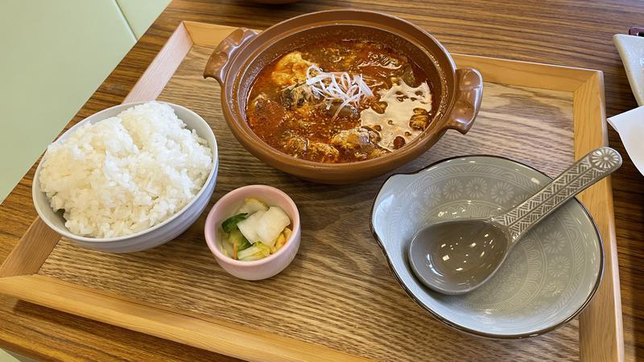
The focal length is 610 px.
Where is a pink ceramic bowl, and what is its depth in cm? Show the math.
Location: (230, 210)
Endpoints: (239, 187), (266, 277)
Span in the image = √((266 − 239)² + (277 − 187)²) = 94 px
Real span ≈ 6.2 cm
Depth = focal length × real span / span in the image = 610 × 6.2 / 94 = 40.2 cm
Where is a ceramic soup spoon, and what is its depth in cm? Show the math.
Location: (498, 234)
Endpoints: (418, 277), (619, 155)
Span in the image = √((619 − 418)² + (277 − 155)²) = 235 px
Real span ≈ 15.2 cm
Depth = focal length × real span / span in the image = 610 × 15.2 / 235 = 39.5 cm
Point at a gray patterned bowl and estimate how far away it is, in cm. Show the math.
Location: (526, 269)
Endpoints: (381, 187), (591, 298)
Span in the image = √((591 − 381)² + (298 − 187)²) = 238 px
Real span ≈ 15.0 cm
Depth = focal length × real span / span in the image = 610 × 15.0 / 238 = 38.4 cm
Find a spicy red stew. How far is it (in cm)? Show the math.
Location: (340, 102)
Endpoints: (246, 107), (430, 96)
Span in the image = √((430 − 246)² + (107 − 96)²) = 184 px
Real span ≈ 14.0 cm
Depth = focal length × real span / span in the image = 610 × 14.0 / 184 = 46.4 cm
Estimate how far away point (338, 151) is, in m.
0.44
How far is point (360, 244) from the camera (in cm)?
42.2
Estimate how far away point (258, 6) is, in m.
0.62
